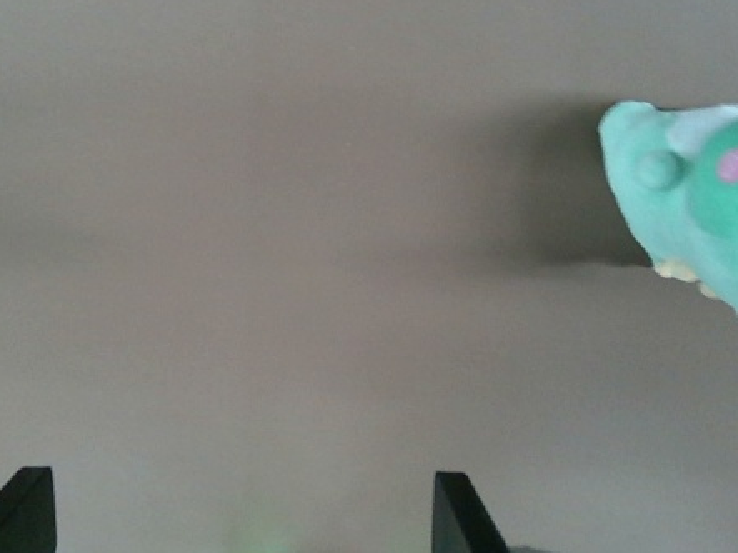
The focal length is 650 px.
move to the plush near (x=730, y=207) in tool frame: 23 cm to the right, 6 cm up, 16 cm forward.
